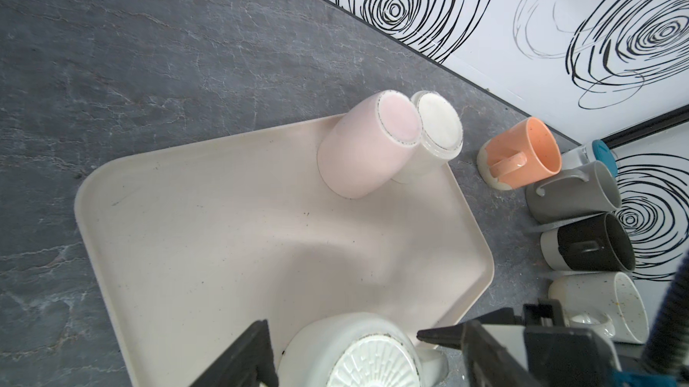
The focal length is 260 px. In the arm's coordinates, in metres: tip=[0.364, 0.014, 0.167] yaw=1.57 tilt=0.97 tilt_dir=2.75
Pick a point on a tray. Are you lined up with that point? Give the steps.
Tray: pixel (224, 241)
Where the gripper would land if it went straight down: (271, 317)
Gap right in the picture ≈ -0.047 m
Gap up in the picture ≈ 0.057 m
Picture right, in the arm's axes = (cos(yaw), sin(yaw)) = (cos(1.57), sin(1.57)) = (0.001, 1.000)
Picture up, in the arm's axes = (-sin(yaw), cos(yaw)) = (-1.000, 0.001)
Move = gap right × picture right + gap up × picture up = -0.047 × (0.001, 1.000) + 0.057 × (-1.000, 0.001) = (-0.057, -0.047) m
New position = tip + move = (0.364, 0.014) + (-0.057, -0.047) = (0.307, -0.033) m
Length of the move = √((-0.057)² + (-0.047)²) = 0.074 m
Lined up (within 0.02 m)? 0.074 ≥ 0.02, so no
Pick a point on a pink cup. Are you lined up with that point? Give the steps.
Pink cup: pixel (367, 148)
Where the gripper would land if it went straight down: (271, 317)
Gap right in the picture ≈ 0.048 m
Gap up in the picture ≈ 0.127 m
Picture right, in the arm's axes = (cos(yaw), sin(yaw)) = (cos(1.57), sin(1.57)) = (0.001, 1.000)
Picture up, in the arm's axes = (-sin(yaw), cos(yaw)) = (-1.000, 0.001)
Move = gap right × picture right + gap up × picture up = 0.048 × (0.001, 1.000) + 0.127 × (-1.000, 0.001) = (-0.127, 0.048) m
New position = tip + move = (0.364, 0.014) + (-0.127, 0.048) = (0.237, 0.062) m
Length of the move = √((-0.127)² + 0.048²) = 0.136 m
Lined up (within 0.02 m)? 0.136 ≥ 0.02, so no
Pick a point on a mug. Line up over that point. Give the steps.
Mug: pixel (518, 157)
Where the gripper would land if it went straight down: (271, 317)
Gap right in the picture ≈ 0.289 m
Gap up in the picture ≈ 0.181 m
Picture right, in the arm's axes = (cos(yaw), sin(yaw)) = (cos(1.57), sin(1.57)) = (0.001, 1.000)
Picture up, in the arm's axes = (-sin(yaw), cos(yaw)) = (-1.000, 0.001)
Move = gap right × picture right + gap up × picture up = 0.289 × (0.001, 1.000) + 0.181 × (-1.000, 0.001) = (-0.181, 0.289) m
New position = tip + move = (0.364, 0.014) + (-0.181, 0.289) = (0.183, 0.303) m
Length of the move = √((-0.181)² + 0.289²) = 0.341 m
Lined up before the move (within 0.02 m)? 0.341 ≥ 0.02, so no
